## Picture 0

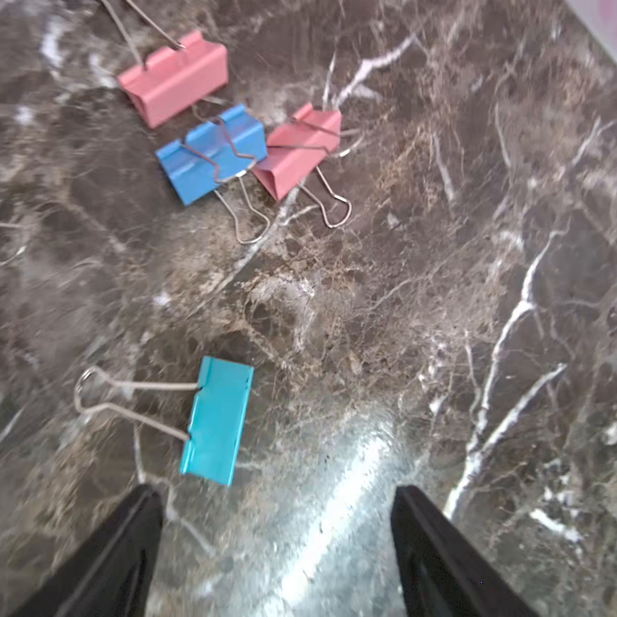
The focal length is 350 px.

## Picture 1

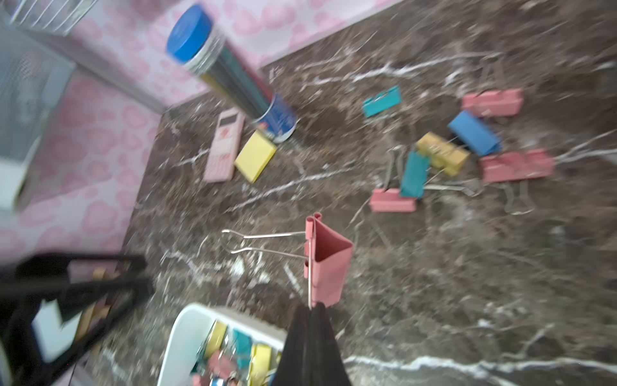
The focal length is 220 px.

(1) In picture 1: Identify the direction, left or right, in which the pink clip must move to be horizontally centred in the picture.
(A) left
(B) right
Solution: (A)
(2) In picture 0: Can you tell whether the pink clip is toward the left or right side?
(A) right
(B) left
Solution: (B)
